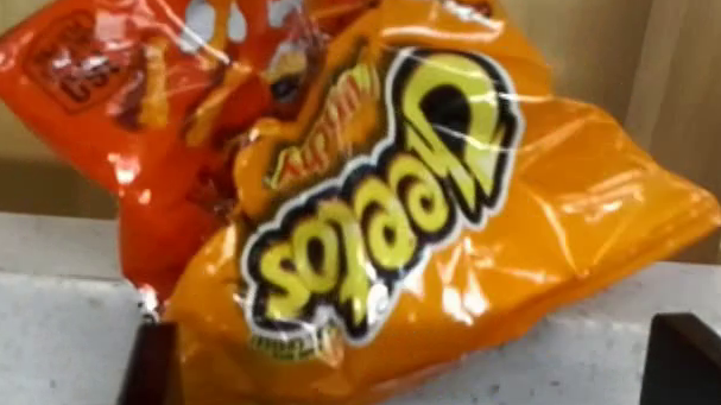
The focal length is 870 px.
point 504,128 distance to camera ... 15.9 centimeters
lens-to-point 7,368 distance ... 18.3 centimeters
depth to point 447,323 ... 15.7 centimeters
